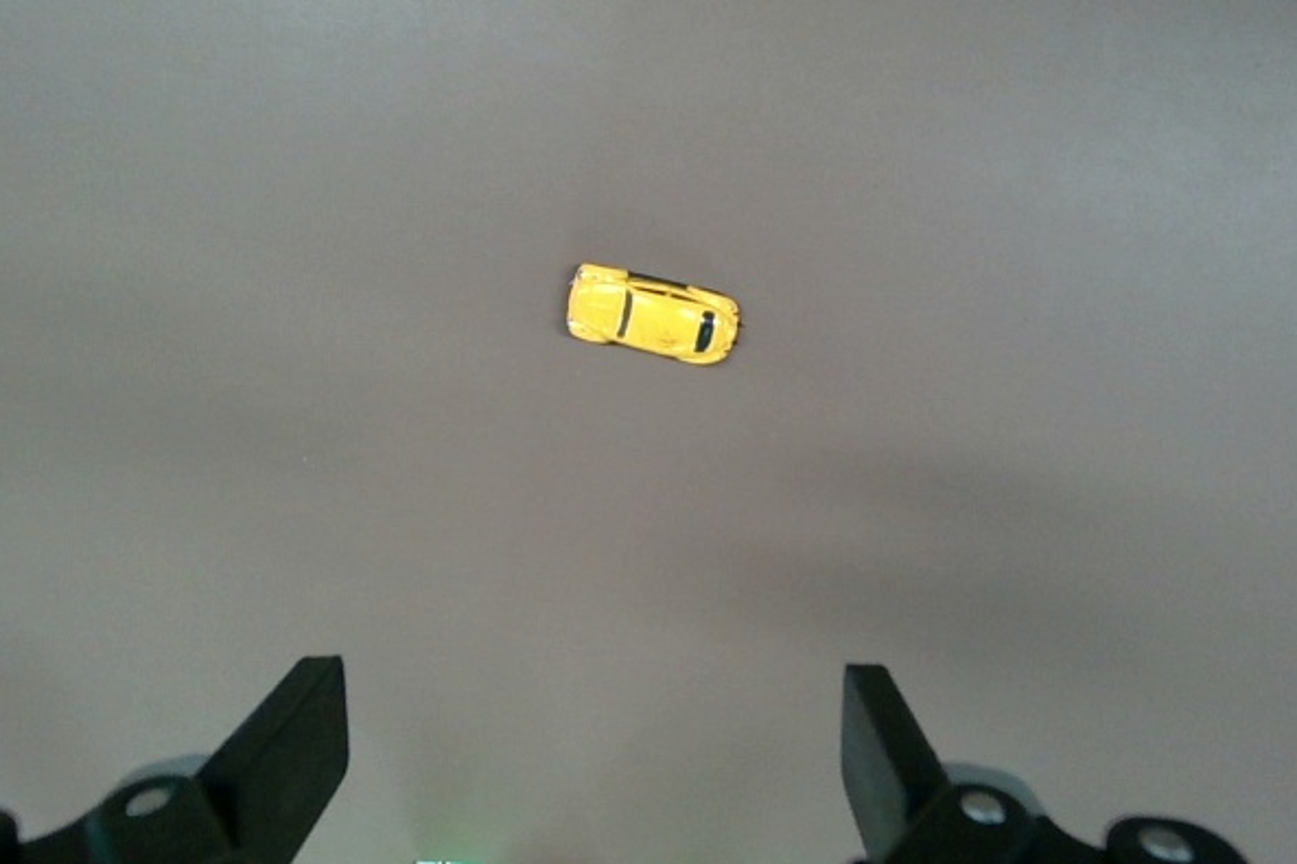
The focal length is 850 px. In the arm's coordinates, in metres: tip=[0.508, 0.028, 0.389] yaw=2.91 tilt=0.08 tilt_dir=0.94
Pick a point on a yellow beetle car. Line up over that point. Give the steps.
Yellow beetle car: pixel (652, 311)
Spot straight below the gripper: (652, 353)
Error right in the image ~ 0.002 m
Error up in the image ~ 0.031 m
Image right, in the arm's axes = (cos(yaw), sin(yaw)) = (cos(2.91), sin(2.91)) = (-0.973, 0.230)
Image up, in the arm's axes = (-sin(yaw), cos(yaw)) = (-0.230, -0.973)
Move = error right * image right + error up * image up = 0.002 * (-0.973, 0.230) + 0.031 * (-0.230, -0.973) = (-0.009, -0.030) m
New position = tip + move = (0.508, 0.028) + (-0.009, -0.030) = (0.499, -0.002) m
Length of the move = sqrt((-0.009)**2 + (-0.030)**2) = 0.031 m
Lined up before the move (within 0.02 m)? 0.031 >= 0.02, so no
